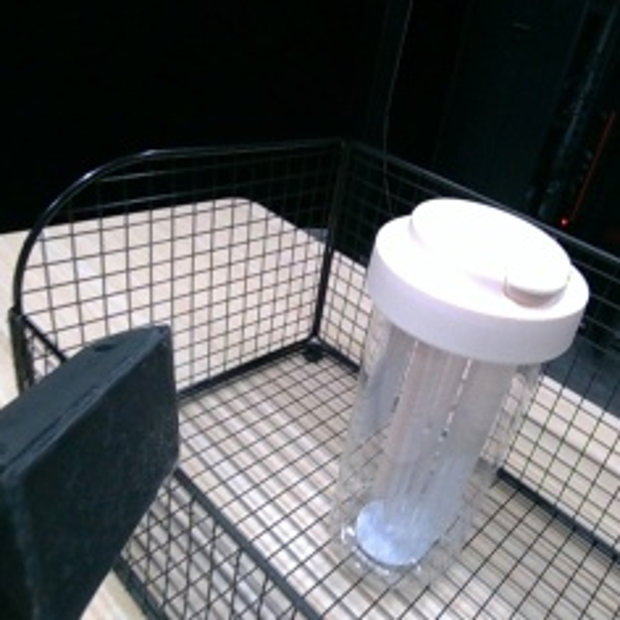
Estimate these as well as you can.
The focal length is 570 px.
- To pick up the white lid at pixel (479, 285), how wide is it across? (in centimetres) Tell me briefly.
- Best guess: 7.7 centimetres.
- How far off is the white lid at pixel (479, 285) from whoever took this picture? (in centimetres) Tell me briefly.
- Looks like 19.3 centimetres.
